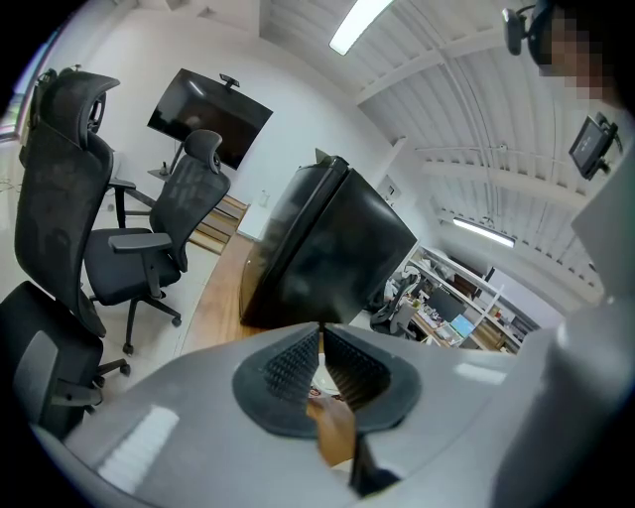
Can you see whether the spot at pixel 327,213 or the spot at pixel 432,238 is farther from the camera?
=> The spot at pixel 432,238.
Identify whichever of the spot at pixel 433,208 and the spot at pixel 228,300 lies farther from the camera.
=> The spot at pixel 433,208.
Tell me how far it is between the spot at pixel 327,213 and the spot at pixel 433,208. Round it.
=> About 12 feet.
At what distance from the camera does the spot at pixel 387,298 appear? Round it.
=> About 8 feet.
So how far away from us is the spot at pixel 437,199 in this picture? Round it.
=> About 9 feet.
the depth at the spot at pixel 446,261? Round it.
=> About 9 feet.
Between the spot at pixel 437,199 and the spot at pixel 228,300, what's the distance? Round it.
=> About 13 feet.
